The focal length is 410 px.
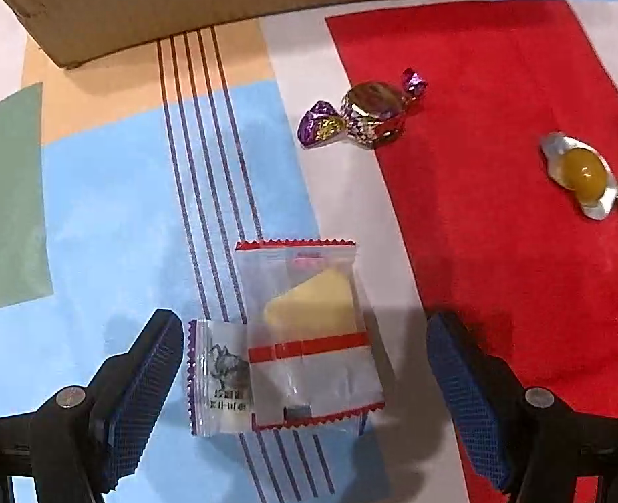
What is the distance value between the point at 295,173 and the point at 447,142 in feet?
0.214

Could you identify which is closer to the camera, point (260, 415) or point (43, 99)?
point (260, 415)

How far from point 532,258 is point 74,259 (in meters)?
0.190

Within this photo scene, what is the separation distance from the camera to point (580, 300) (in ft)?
0.505

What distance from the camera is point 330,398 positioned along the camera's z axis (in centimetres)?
13.1

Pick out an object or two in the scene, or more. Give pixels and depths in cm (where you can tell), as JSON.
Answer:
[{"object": "clear cheese-snack packet", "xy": [310, 330]}, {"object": "small white sachet", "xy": [220, 377], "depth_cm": 13.6}]

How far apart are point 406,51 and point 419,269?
98 millimetres

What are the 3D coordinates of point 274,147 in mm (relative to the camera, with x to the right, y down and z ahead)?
(-14, -41, 158)

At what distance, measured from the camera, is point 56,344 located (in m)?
0.143

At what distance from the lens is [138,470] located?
0.451 feet

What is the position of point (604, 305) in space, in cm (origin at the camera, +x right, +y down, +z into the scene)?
(13.6, 2.9, 15.4)

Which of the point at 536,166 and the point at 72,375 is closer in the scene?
the point at 72,375

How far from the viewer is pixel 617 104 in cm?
17.0

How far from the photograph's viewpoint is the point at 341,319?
0.137m

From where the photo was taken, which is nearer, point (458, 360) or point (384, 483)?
point (458, 360)

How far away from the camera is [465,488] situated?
0.141 m

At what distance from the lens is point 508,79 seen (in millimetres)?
168

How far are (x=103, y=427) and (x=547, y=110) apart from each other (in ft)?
0.690
